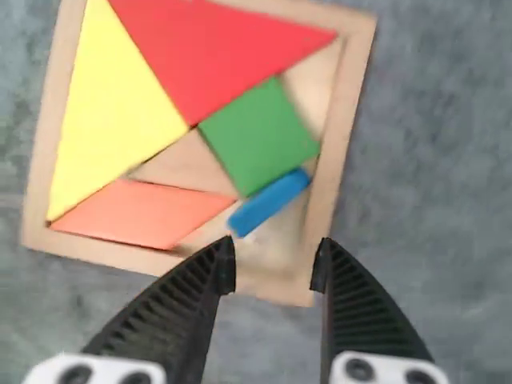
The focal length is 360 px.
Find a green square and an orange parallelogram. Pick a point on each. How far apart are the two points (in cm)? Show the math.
Green square: at (258, 136), depth: about 15.5 cm
Orange parallelogram: at (144, 212), depth: about 16.0 cm
Offset across the image: about 6.0 cm
Depth offset = 16.0 - 15.5 = 0.5 cm
Distance = sqrt(offset across the image^2 + depth offset^2) = sqrt(6.0^2 + 0.5^2) = 6.0 cm
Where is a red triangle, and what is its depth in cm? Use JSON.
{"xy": [212, 52], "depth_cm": 15.5}
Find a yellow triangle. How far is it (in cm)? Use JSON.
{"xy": [112, 121], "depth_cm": 15.8}
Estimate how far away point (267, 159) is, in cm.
15.6
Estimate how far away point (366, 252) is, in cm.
15.9
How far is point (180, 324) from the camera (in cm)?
8.7
